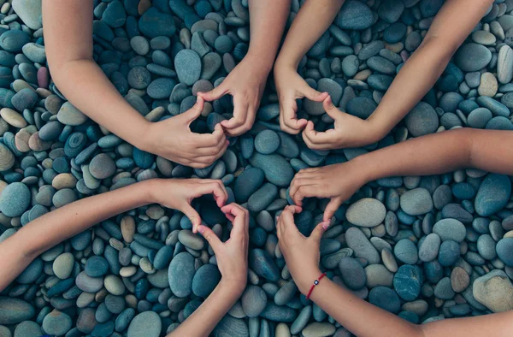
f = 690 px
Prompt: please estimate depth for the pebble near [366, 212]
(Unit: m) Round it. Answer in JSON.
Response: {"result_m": 1.00}

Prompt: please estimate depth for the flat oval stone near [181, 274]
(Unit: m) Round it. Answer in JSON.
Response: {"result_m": 0.98}

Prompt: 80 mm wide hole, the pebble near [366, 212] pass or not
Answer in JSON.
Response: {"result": true}

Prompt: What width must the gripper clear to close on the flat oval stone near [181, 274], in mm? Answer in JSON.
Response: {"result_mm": 37}

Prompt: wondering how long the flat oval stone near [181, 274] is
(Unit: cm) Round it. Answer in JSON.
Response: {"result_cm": 6}

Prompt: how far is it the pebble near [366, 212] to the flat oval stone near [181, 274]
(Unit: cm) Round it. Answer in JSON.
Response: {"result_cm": 28}

